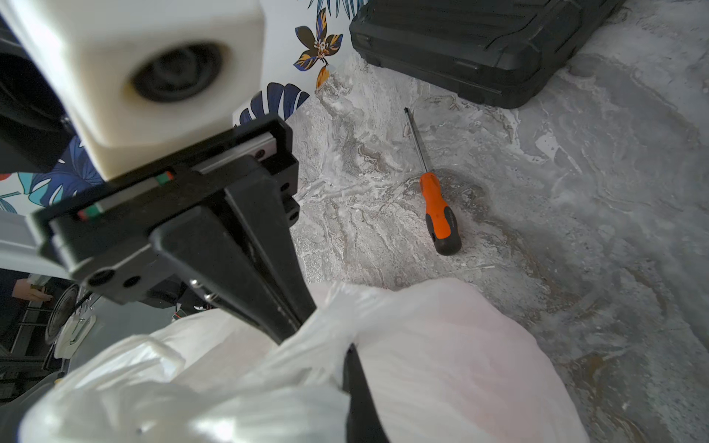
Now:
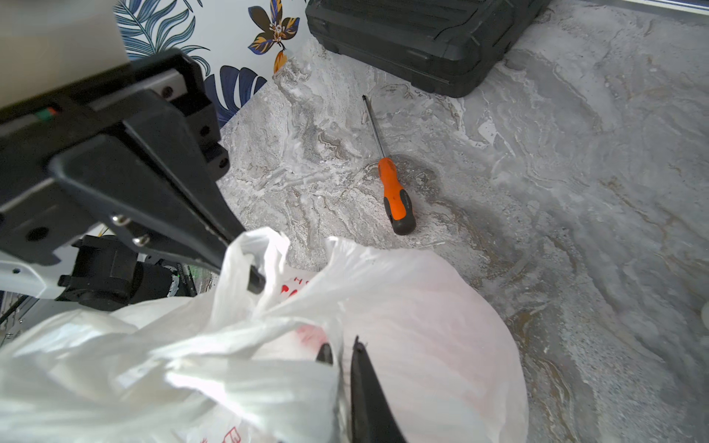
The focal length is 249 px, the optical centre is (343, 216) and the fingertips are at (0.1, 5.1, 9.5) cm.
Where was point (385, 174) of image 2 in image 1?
[427, 189]
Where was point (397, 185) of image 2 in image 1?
[441, 202]
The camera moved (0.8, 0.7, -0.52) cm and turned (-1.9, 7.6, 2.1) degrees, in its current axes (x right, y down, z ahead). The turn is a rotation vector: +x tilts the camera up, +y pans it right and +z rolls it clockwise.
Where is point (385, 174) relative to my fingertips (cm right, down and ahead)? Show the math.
Same point in image 1: (427, 189)
Lens distortion: small
Without the rotation = (427, 189) rotated by (1.9, -7.6, -2.1) degrees = (391, 179)
Shift in x = 391 - 385 = 6 px, too small to triangulate
Estimated depth ~ 33.6 cm
Right of the camera ~ 5.6 cm
Down from the camera ~ -5.4 cm
From the fingertips = (right, down, depth) - fingertips = (5.6, -5.4, 33.6) - (0.1, 5.1, 9.5) = (5.5, -10.5, 24.1) cm
Between the fingers? no
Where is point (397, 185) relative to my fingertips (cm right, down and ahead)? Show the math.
Same point in image 1: (441, 202)
Lens distortion: small
Without the rotation = (441, 202) rotated by (1.9, -7.6, -2.1) degrees = (404, 192)
Shift in x = 404 - 397 = 7 px, too small to triangulate
Estimated depth ~ 32.1 cm
Right of the camera ~ 7.0 cm
Down from the camera ~ -3.8 cm
From the fingertips = (right, down, depth) - fingertips = (7.0, -3.8, 32.1) - (0.1, 5.1, 9.5) = (6.9, -8.9, 22.6) cm
Between the fingers? no
